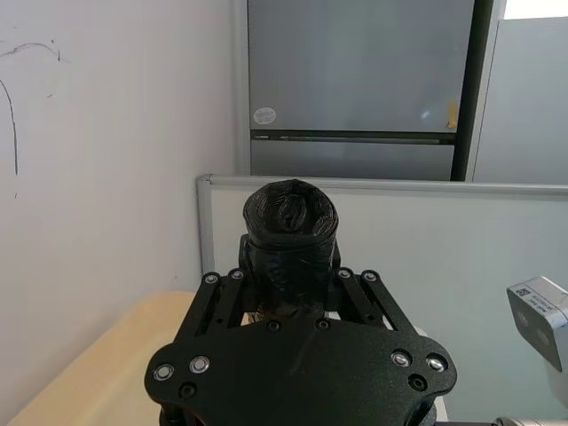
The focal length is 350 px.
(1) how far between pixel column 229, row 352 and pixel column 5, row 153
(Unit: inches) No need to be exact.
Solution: 16 in
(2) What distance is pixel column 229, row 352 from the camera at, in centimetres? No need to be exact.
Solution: 11 cm
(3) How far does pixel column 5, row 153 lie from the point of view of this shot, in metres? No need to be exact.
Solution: 0.37 m
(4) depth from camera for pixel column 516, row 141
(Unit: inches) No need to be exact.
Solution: 36 in
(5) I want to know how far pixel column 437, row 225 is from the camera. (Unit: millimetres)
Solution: 727 mm
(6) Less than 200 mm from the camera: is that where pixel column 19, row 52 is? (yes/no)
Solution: no
